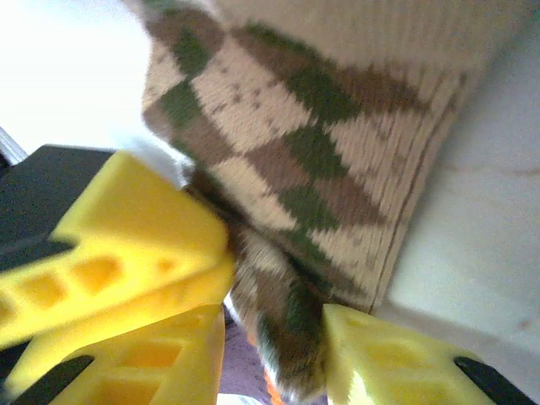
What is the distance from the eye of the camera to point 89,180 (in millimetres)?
83

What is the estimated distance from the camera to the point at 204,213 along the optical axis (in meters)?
0.10

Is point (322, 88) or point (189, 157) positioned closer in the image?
point (322, 88)

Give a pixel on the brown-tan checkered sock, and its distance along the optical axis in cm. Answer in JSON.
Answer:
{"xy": [312, 143], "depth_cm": 7.6}

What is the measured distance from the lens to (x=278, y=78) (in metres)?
0.07

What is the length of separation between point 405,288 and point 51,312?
87mm

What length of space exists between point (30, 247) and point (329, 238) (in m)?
0.07

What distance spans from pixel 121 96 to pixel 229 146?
76mm

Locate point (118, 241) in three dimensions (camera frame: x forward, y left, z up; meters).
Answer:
(0.074, 0.034, -0.009)

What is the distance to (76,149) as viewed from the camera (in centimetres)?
9.9

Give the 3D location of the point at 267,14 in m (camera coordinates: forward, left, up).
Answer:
(0.068, 0.000, 0.039)

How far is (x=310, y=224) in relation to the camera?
0.287ft

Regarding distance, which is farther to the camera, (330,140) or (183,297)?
(183,297)

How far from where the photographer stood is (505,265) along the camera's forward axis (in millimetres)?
63

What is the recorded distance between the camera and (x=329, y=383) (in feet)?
0.27

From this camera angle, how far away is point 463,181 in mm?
60

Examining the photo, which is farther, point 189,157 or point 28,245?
point 189,157

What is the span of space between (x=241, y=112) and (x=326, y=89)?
25 millimetres
